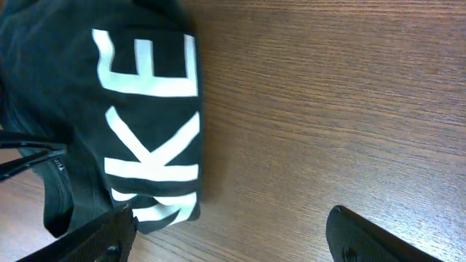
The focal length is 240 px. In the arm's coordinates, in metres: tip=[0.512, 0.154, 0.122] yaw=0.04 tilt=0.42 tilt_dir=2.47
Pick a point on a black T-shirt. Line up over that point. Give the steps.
Black T-shirt: pixel (63, 40)
Spot straight below the gripper: (277, 148)
Gap right in the image ≈ -0.177 m
Gap up in the image ≈ 0.094 m
Image right, in the arm's axes = (cos(yaw), sin(yaw)) = (cos(0.04), sin(0.04)) = (0.999, 0.040)
Image up, in the arm's axes = (-sin(yaw), cos(yaw)) = (-0.040, 0.999)
Move = gap right * image right + gap up * image up = -0.177 * (0.999, 0.040) + 0.094 * (-0.040, 0.999) = (-0.181, 0.087) m
Target = tip + move = (0.512, 0.154) + (-0.181, 0.087) = (0.331, 0.241) m
Length of the move = sqrt((-0.181)^2 + 0.087^2) = 0.201 m
Lined up already (within 0.02 m)? 0.201 >= 0.02, so no
